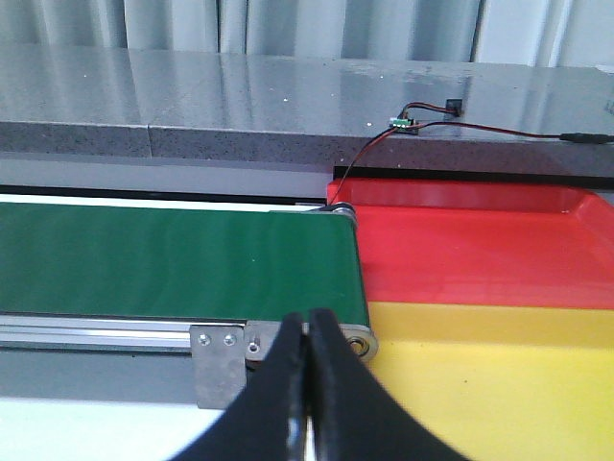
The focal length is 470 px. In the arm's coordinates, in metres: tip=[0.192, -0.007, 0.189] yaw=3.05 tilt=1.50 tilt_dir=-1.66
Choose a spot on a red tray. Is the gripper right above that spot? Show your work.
Red tray: pixel (446, 242)
Going straight down, the gripper lands: below the picture
Offset right in the picture: about 0.153 m
Offset up in the picture: about 0.375 m
Picture right, in the arm's axes = (cos(yaw), sin(yaw)) = (cos(3.05), sin(3.05)) = (-0.996, 0.091)
Picture up, in the arm's axes = (-sin(yaw), cos(yaw)) = (-0.091, -0.996)
Move = offset right * picture right + offset up * picture up = 0.153 * (-0.996, 0.091) + 0.375 * (-0.091, -0.996) = (-0.187, -0.360) m
Goal = tip + move = (0.192, -0.007) + (-0.187, -0.360) = (0.005, -0.367) m
Distance to move = sqrt((-0.187)^2 + (-0.360)^2) = 0.406 m
Lined up (within 0.02 m)? 0.406 >= 0.02, so no
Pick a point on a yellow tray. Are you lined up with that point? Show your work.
Yellow tray: pixel (510, 383)
Going straight down, the gripper lands: below the picture
Offset right in the picture: about 0.143 m
Offset up in the picture: about 0.168 m
Picture right, in the arm's axes = (cos(yaw), sin(yaw)) = (cos(3.05), sin(3.05)) = (-0.996, 0.091)
Picture up, in the arm's axes = (-sin(yaw), cos(yaw)) = (-0.091, -0.996)
Move = offset right * picture right + offset up * picture up = 0.143 * (-0.996, 0.091) + 0.168 * (-0.091, -0.996) = (-0.158, -0.154) m
Goal = tip + move = (0.192, -0.007) + (-0.158, -0.154) = (0.034, -0.161) m
Distance to move = sqrt((-0.158)^2 + (-0.154)^2) = 0.221 m
Lined up (within 0.02 m)? 0.221 >= 0.02, so no
